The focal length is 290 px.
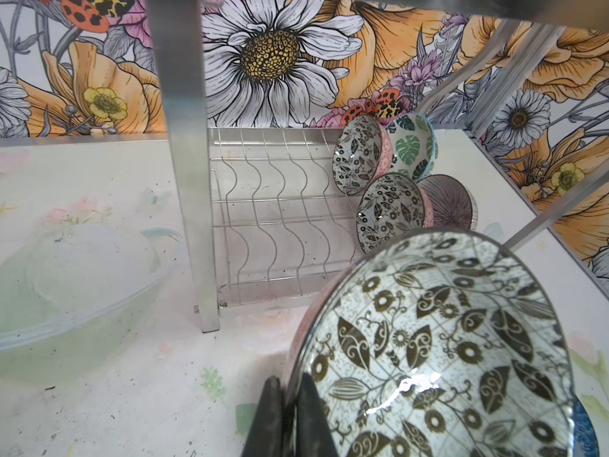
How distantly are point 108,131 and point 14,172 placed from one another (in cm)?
15.3

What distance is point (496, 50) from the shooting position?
0.39 m

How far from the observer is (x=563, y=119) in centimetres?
63.4

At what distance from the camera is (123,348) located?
0.32m

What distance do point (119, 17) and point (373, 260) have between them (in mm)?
499

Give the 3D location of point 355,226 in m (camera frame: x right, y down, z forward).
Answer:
(0.077, -0.003, 0.450)

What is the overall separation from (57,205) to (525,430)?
539 mm

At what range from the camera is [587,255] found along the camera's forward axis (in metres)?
0.62

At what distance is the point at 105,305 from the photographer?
341 millimetres

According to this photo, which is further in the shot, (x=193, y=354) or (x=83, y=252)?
(x=83, y=252)

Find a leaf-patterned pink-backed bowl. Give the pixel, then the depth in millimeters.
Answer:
[437, 374], 147 millimeters

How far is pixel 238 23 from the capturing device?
0.45 metres

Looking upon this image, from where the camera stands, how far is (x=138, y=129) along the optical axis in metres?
0.53

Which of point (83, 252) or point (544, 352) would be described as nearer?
point (544, 352)

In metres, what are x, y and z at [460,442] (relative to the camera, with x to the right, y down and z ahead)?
(0.073, 0.094, 0.140)

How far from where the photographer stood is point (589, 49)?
583 mm

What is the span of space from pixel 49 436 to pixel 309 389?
33.8 cm
